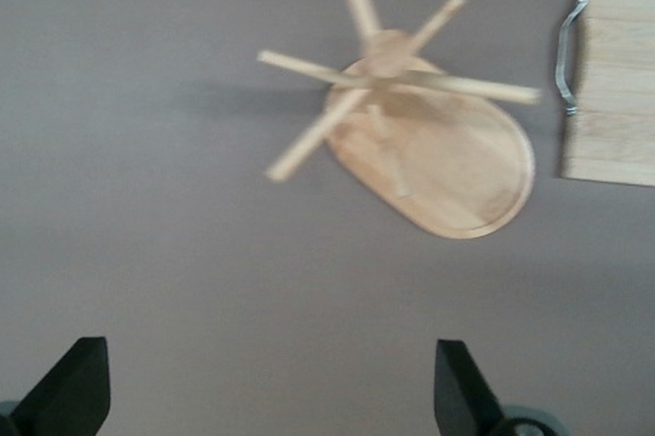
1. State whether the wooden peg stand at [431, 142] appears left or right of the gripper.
right
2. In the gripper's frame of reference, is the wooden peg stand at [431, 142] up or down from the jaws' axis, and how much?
Up 48 millimeters.
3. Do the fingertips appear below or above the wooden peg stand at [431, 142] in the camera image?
Below.
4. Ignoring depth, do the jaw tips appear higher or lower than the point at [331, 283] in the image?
Lower.
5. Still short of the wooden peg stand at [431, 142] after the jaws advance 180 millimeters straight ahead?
Yes.
